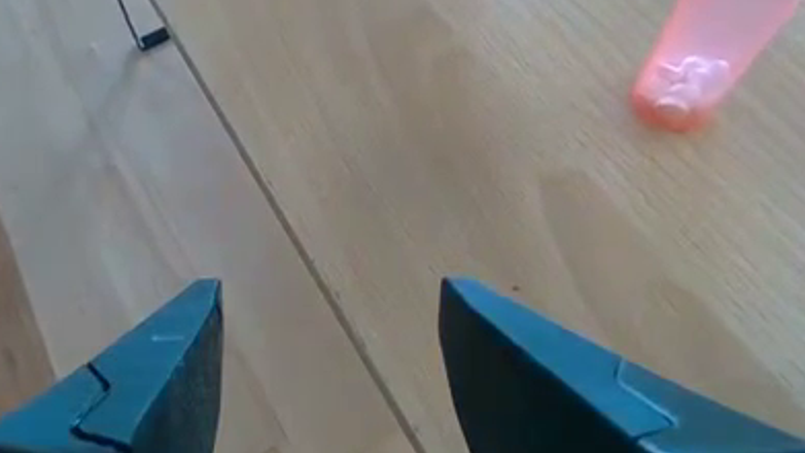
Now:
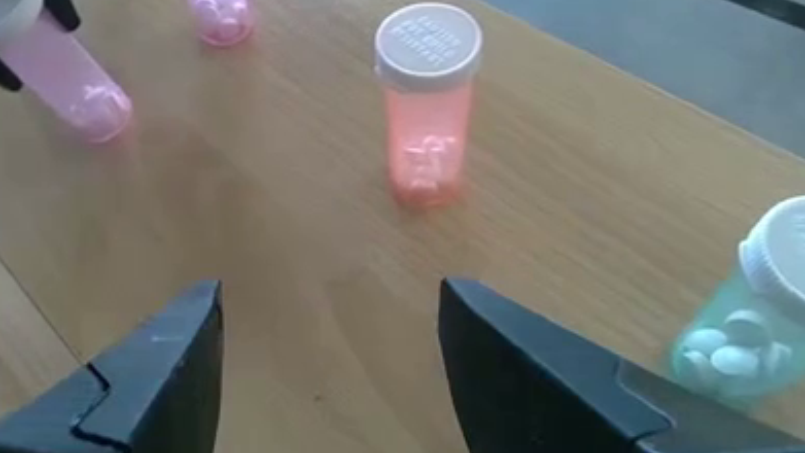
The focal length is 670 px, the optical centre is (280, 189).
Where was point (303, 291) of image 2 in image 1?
[515, 181]
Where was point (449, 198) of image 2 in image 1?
[696, 126]
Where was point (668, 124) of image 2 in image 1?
out of view
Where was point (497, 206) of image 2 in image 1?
[748, 147]
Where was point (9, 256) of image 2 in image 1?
[208, 74]
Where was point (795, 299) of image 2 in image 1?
out of view
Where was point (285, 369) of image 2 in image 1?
[483, 252]
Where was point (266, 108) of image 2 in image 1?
out of view
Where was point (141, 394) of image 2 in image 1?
on the gripper
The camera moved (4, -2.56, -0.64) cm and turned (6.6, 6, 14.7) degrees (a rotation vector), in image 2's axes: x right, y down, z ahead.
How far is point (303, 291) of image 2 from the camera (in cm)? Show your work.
In image 1: (515, 181)
Lens distortion: small
Corrected for the turn = (515, 181) rotated by (-6.6, -6, -14.7) degrees = (440, 208)
Parallax in x = 440 - 303 = 137 px
Pixels from centre = 440 - 280 = 160 px
Depth = (focal length * move right - pixels from centre * move ahead) / parallax = (670 * 4 - 160 * (-0.64)) / 137 = (2680 - (-102.4)) / 137 = 2782.4 / 137 = 20.3 cm
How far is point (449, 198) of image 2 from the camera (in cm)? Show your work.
In image 1: (696, 126)
Lens distortion: small
Corrected for the turn = (696, 126) rotated by (-6.6, -6, -14.7) degrees = (583, 116)
Parallax in x = 583 - 449 = 134 px
Pixels from centre = 583 - 280 = 303 px
Depth = (focal length * move right - pixels from centre * move ahead) / parallax = (670 * 4 - 303 * (-0.64)) / 134 = (2680 - (-193.92)) / 134 = 2873.92 / 134 = 21.4 cm
